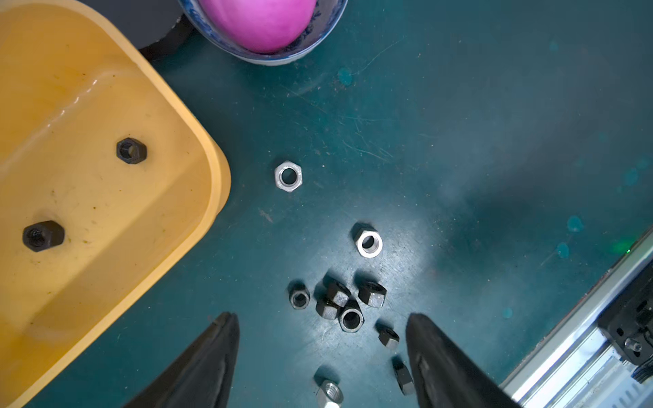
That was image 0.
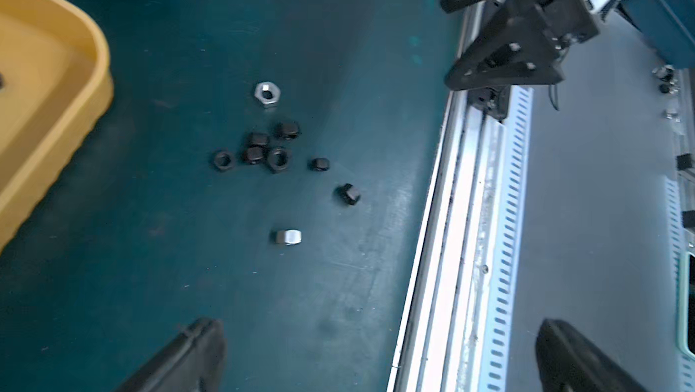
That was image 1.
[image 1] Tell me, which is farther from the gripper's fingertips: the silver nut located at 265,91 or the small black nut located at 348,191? silver nut
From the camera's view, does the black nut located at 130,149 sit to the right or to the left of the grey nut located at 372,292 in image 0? left
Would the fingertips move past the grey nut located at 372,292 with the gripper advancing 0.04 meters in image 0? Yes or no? No
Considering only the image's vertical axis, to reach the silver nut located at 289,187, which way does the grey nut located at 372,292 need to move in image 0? up
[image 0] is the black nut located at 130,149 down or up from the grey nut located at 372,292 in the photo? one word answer up
